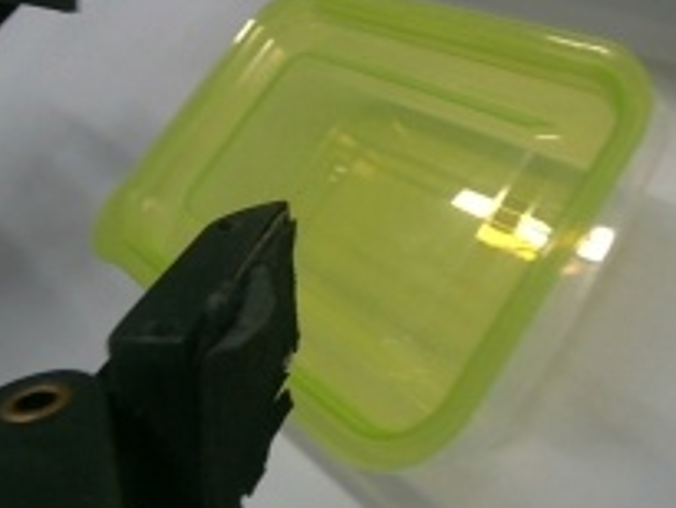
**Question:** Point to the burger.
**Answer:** I don't see the burger anywhere in the frame.

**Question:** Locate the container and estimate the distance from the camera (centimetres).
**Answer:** <397, 202>, 24 cm

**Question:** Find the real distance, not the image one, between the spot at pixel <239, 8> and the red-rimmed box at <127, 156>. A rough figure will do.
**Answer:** I can't see the red-rimmed box here.

